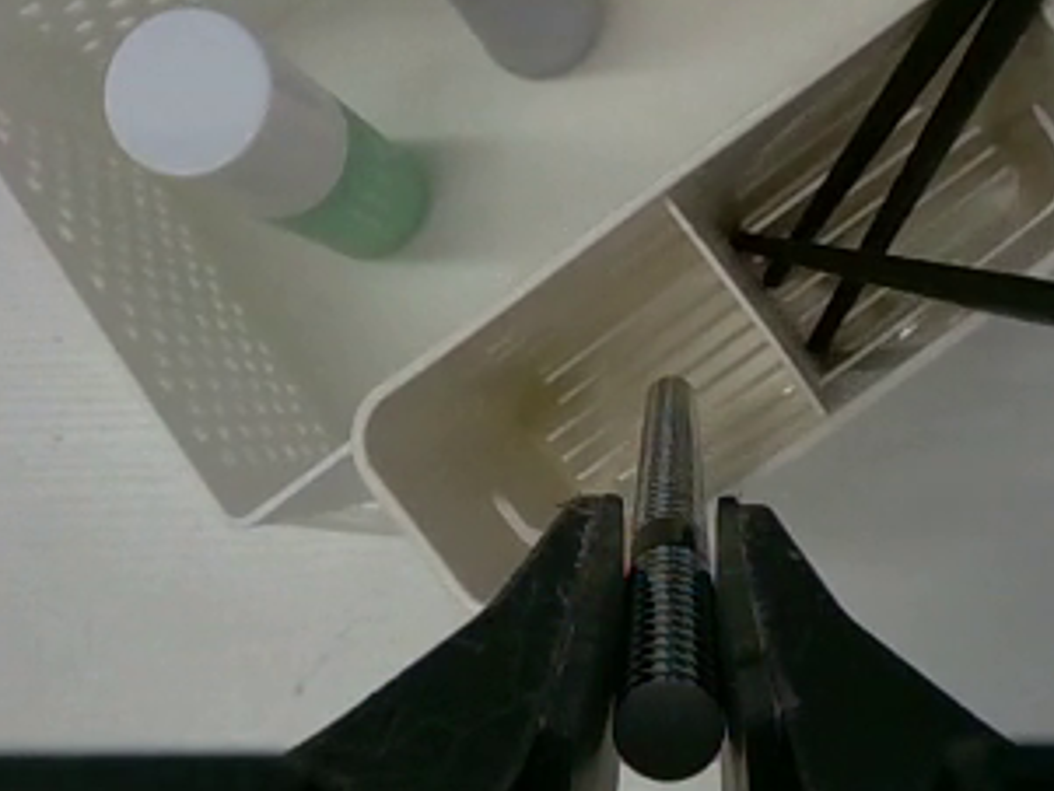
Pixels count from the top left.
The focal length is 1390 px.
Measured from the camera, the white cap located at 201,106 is 23.5 centimeters away.
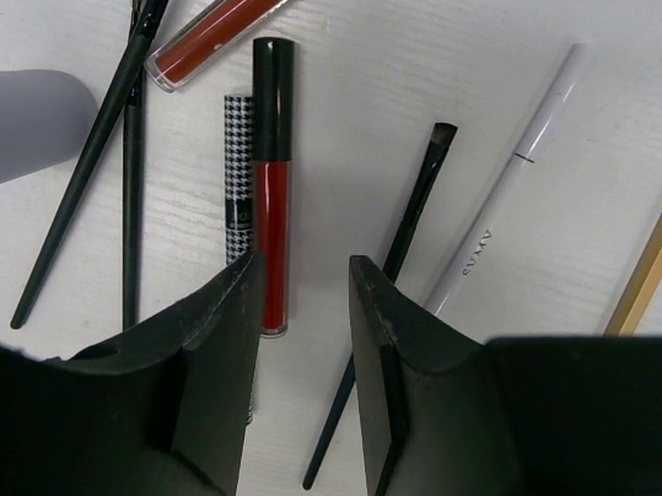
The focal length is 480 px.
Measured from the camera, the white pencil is 17.2 centimeters away.
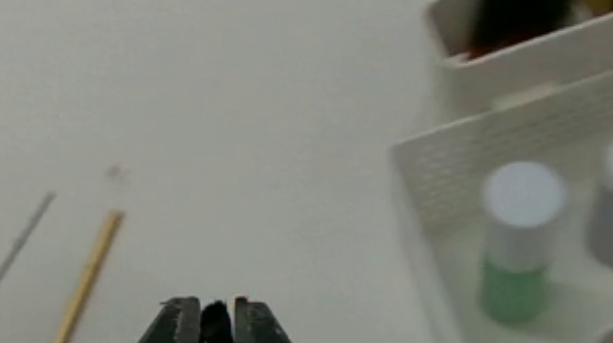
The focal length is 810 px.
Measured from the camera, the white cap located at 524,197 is 31.9 centimeters away.
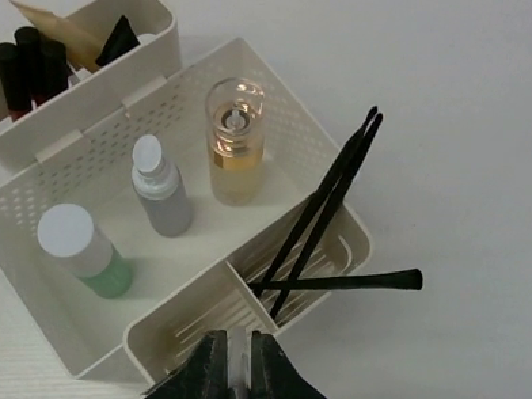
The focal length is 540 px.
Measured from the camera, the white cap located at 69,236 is 27.7 centimeters away.
